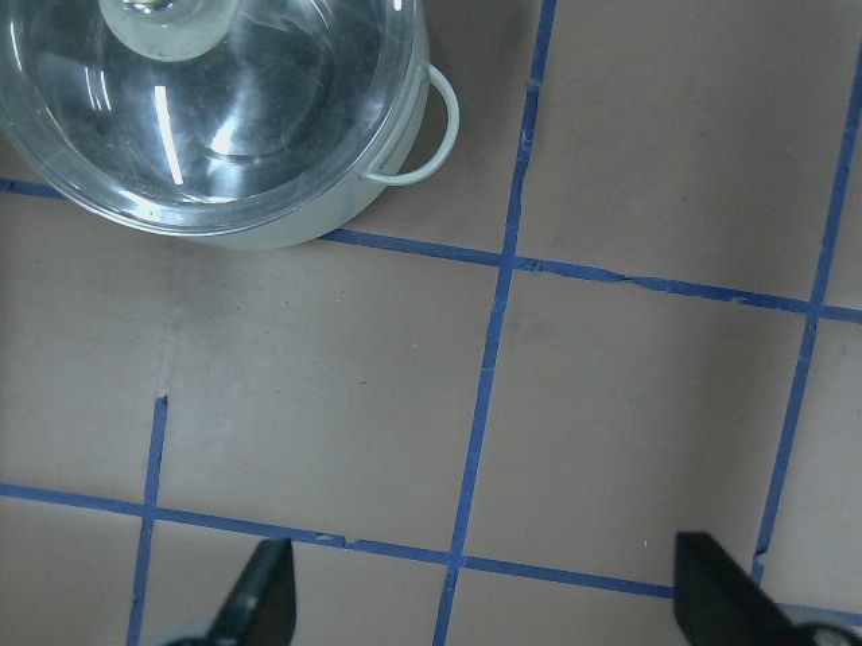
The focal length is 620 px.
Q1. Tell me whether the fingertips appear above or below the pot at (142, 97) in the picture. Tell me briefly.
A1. In the picture, the fingertips are below the pot at (142, 97).

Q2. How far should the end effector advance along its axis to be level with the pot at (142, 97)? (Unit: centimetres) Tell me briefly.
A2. The pot at (142, 97): 23.5 centimetres.

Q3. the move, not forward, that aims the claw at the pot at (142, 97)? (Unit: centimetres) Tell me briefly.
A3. Go 19.0 centimetres to the left and 17.5 centimetres up.

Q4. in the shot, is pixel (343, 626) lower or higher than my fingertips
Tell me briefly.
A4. In the shot, pixel (343, 626) appears lower than the fingertips.

